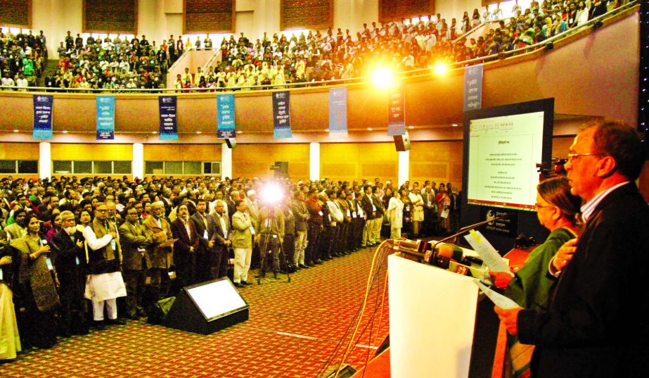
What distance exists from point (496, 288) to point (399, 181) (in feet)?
53.1

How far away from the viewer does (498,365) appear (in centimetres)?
287

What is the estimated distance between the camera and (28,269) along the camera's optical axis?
5.46 metres

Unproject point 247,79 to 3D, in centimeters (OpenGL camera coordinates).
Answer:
(-307, 439, -1914)

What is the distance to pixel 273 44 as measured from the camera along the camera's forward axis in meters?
23.5

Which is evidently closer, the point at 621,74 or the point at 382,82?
the point at 621,74

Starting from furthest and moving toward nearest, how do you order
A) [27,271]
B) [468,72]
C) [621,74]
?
[468,72], [621,74], [27,271]

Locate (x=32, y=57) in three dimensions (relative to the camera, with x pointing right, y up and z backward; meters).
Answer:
(-13.75, 6.19, -22.52)

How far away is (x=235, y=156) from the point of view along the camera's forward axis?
78.5 ft

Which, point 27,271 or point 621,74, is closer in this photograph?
point 27,271

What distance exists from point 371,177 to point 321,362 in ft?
55.2

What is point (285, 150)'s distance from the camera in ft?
76.6

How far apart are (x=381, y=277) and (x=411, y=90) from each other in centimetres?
762

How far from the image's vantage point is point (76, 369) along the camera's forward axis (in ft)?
16.5

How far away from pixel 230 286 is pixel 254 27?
22.5 meters

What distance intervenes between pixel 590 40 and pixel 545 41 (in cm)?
139

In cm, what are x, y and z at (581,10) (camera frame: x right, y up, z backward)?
(614, 426, -1144)

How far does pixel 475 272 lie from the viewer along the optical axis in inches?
81.2

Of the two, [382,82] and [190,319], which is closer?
[190,319]

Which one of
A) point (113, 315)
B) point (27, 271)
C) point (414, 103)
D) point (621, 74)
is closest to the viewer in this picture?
point (27, 271)

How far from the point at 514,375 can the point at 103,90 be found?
66.7 ft

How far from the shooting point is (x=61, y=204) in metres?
9.33

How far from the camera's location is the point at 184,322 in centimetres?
636
